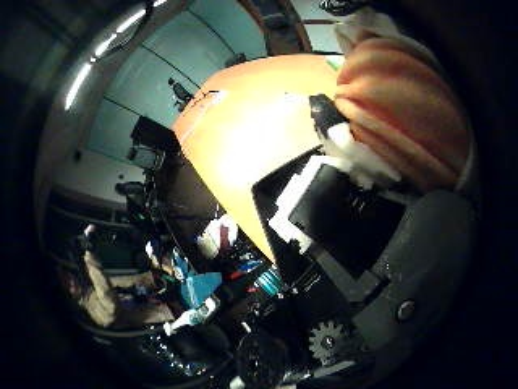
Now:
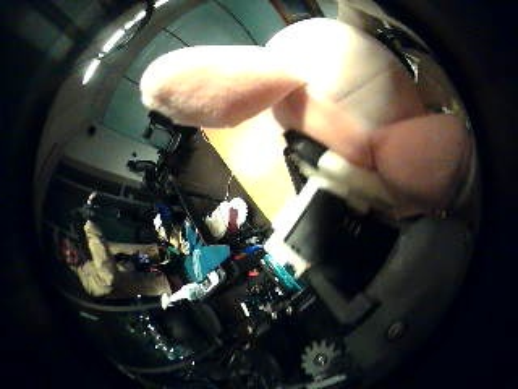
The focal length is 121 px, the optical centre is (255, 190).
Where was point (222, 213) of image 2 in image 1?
[213, 232]
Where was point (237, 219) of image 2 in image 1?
[228, 237]
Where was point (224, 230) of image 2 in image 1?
[217, 249]
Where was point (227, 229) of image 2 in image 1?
[220, 247]
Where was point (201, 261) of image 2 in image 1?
[196, 289]
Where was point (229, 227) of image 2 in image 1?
[221, 246]
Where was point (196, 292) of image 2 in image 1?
[197, 317]
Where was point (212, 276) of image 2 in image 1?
[209, 302]
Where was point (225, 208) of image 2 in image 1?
[216, 226]
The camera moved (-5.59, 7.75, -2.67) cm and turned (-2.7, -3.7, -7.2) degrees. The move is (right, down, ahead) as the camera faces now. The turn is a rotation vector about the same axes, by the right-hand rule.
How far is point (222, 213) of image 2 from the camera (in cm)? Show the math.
In image 1: (213, 232)
Lens distortion: small
Without the rotation = (213, 232) rotated by (2.7, 3.7, 7.2) degrees = (218, 220)
Shift in y = 220 - 213 = 7 px, too small to triangulate
Depth by eye ≈ 124.2 cm
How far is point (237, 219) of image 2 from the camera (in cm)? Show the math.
In image 1: (228, 237)
Lens distortion: small
Without the rotation = (228, 237) rotated by (2.7, 3.7, 7.2) degrees = (231, 227)
Shift in y = 227 - 219 = 8 px, too small to triangulate
Depth by eye ≈ 121.5 cm
